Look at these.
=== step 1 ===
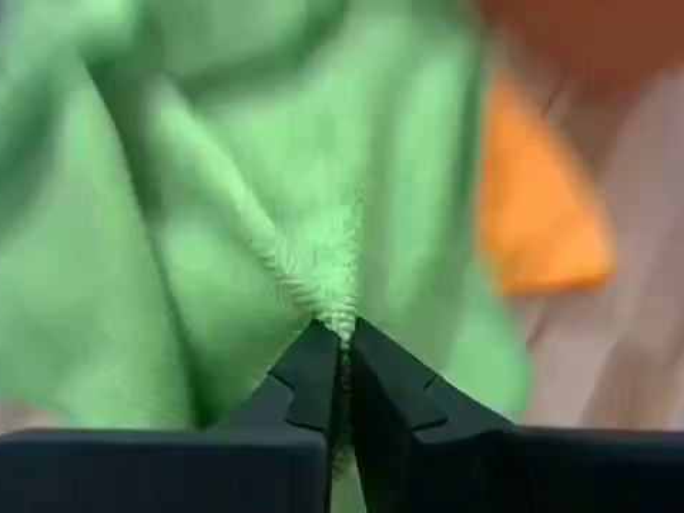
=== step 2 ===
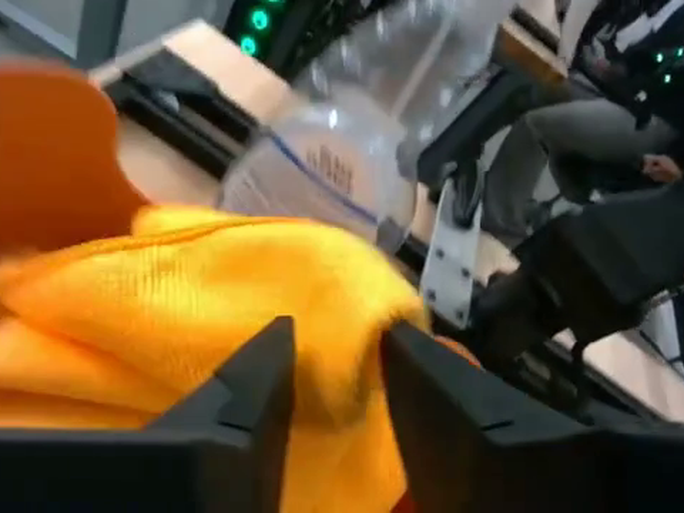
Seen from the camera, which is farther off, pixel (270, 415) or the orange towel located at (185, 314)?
the orange towel located at (185, 314)
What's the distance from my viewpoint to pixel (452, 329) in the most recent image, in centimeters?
about 39.5cm
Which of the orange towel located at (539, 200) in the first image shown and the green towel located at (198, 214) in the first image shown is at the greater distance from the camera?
the orange towel
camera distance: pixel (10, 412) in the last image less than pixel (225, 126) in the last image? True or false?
true
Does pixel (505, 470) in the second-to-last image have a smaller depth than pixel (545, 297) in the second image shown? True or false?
true
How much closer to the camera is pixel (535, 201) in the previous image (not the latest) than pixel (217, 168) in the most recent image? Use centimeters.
12.1cm
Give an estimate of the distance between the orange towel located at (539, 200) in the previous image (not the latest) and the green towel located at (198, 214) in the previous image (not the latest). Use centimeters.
about 17.4cm
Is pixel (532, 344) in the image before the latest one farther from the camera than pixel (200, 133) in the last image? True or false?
false
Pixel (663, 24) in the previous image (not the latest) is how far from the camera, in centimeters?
about 20.4cm
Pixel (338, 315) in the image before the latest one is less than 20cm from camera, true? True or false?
true
